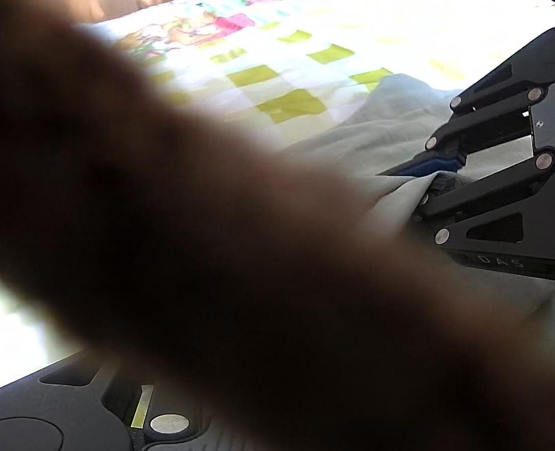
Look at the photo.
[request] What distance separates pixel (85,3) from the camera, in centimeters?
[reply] I'd estimate 178.7 centimeters.
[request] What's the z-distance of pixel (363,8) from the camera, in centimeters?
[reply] About 63.9 centimeters.
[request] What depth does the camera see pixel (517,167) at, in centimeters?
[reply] Looks like 12.1 centimeters.
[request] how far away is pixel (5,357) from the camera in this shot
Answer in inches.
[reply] Around 7.9 inches.
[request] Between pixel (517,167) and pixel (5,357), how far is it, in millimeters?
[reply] Roughly 312 millimeters.
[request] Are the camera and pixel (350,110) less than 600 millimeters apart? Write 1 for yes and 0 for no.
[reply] 1
